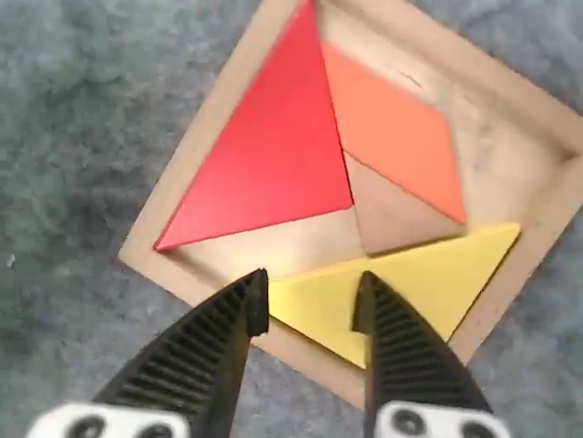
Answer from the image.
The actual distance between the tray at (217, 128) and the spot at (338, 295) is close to 7.1 cm.
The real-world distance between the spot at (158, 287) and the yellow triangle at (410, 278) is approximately 9.2 cm.
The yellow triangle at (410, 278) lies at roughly 14.1 cm from the camera.
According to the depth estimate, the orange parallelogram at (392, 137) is 14.1 cm from the camera.
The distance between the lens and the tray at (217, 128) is 14.2 cm.
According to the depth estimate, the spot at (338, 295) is 14.3 cm from the camera.
